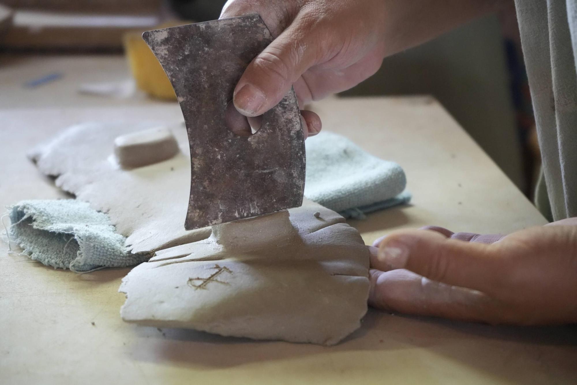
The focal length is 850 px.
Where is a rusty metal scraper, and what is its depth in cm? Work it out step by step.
Position in the image: (210, 136)
Edges: (198, 24), (258, 214)
Size in the image = √((258 − 198)² + (214 − 24)²) = 199 px
True size ≈ 11.0 cm
Depth = focal length × true size / size in the image = 850 × 11.0 / 199 = 47.0 cm
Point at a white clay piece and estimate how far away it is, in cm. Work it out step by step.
Position in the image: (221, 265)
Edges: (32, 152), (357, 323)
Size in the image = √((357 − 32)² + (323 − 152)²) = 367 px
True size ≈ 20.3 cm
Depth = focal length × true size / size in the image = 850 × 20.3 / 367 = 47.0 cm
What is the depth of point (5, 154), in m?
0.67
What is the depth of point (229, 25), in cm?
45.9
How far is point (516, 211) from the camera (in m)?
0.57
